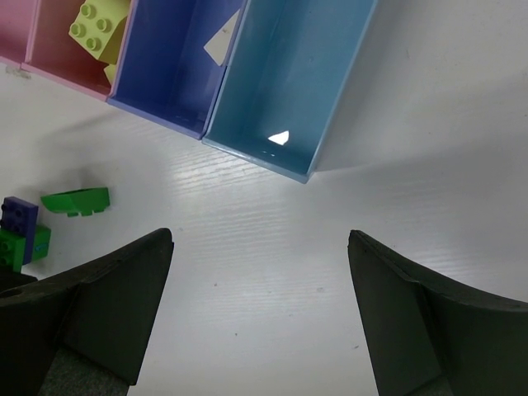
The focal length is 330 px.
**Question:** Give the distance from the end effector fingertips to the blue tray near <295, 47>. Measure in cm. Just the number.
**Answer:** 17.7

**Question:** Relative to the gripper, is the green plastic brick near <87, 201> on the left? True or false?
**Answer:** True

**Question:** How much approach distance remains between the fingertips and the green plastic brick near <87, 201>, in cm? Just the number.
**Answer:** 10.2

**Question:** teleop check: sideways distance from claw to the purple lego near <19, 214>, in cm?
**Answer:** 24.0 left

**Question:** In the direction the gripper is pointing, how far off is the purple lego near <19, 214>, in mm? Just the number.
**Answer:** 104

